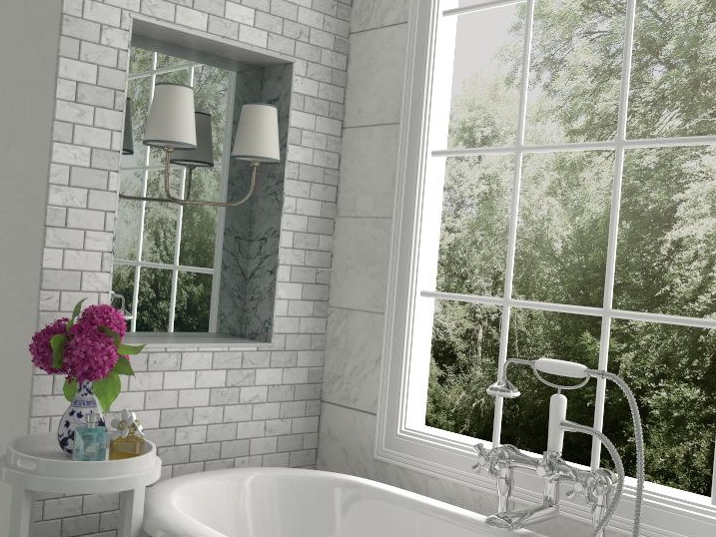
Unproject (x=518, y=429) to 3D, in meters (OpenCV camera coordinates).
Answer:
(1.64, 1.65, 9.05)

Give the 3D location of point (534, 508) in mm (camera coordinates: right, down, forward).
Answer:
(506, 688, 2538)

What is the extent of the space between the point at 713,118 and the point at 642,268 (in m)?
1.47

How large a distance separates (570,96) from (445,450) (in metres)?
6.43

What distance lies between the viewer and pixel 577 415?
28.1ft

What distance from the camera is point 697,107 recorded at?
7.84 m

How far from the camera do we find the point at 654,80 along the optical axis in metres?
8.16

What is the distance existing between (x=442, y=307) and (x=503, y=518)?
7.47 meters

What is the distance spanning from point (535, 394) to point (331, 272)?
19.0 feet

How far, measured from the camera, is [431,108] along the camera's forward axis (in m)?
3.26

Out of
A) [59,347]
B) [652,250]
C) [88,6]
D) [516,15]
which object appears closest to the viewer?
[59,347]

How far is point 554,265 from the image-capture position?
884 centimetres

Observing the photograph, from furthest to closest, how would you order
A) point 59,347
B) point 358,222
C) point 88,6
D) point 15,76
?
point 358,222 → point 15,76 → point 88,6 → point 59,347

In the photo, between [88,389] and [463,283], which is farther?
[463,283]

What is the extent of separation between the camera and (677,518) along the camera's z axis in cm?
249

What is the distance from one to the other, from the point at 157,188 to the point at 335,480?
1.23 meters

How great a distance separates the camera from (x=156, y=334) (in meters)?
3.28

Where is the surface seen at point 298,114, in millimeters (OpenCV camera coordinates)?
(-233, -600, 3436)

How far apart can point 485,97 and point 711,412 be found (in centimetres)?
403

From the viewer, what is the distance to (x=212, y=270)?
3.43 metres

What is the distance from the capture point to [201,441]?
127 inches

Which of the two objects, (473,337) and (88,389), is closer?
(88,389)

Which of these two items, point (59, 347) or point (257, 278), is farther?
point (257, 278)
